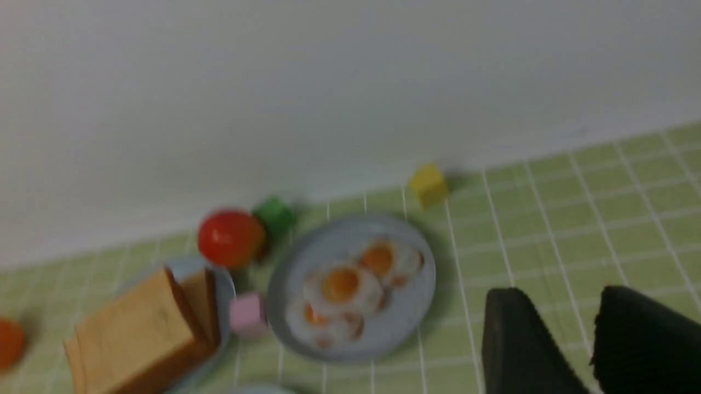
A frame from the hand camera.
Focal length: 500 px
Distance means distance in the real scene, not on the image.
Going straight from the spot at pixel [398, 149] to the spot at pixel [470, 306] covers 20.8 centimetres.
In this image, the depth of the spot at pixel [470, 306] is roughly 48.2 centimetres.
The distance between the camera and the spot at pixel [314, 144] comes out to 58.5 centimetres.
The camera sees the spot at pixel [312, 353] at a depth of 49.2 centimetres.
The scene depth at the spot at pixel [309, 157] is 60.3 centimetres.
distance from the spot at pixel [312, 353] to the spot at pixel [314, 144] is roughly 23.8 centimetres
